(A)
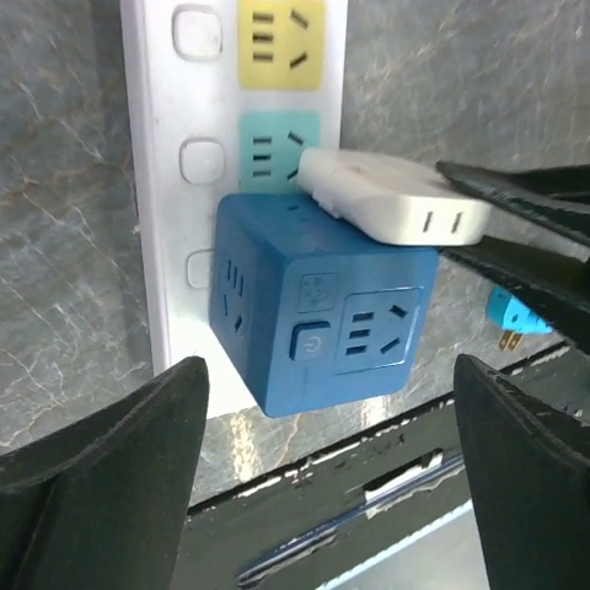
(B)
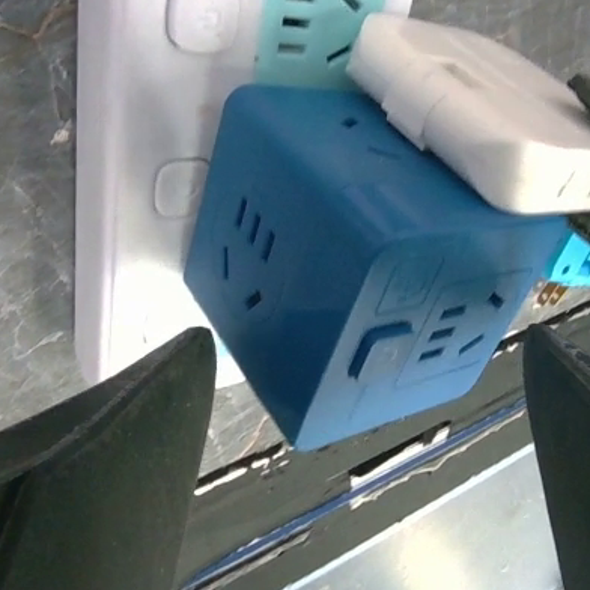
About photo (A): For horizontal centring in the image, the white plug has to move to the left.
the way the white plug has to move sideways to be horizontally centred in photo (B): left.
